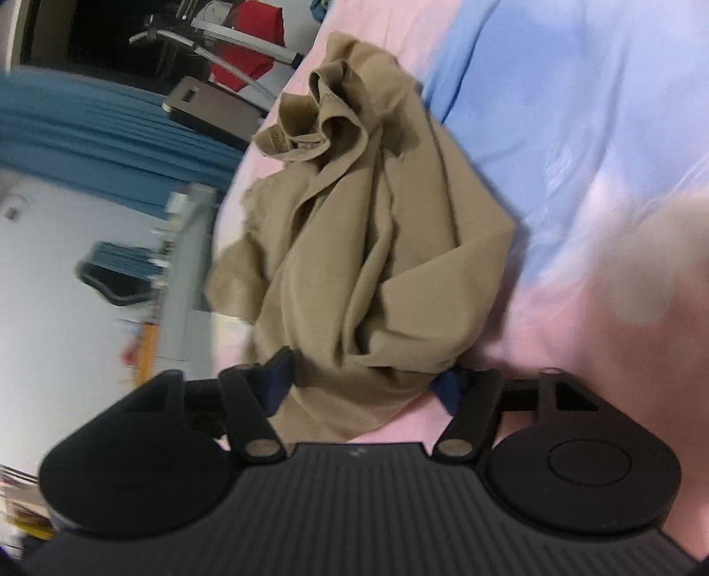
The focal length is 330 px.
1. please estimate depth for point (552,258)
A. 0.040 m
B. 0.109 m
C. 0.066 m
B
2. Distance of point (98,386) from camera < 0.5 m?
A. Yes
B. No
B
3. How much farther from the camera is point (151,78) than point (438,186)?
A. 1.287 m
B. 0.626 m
A
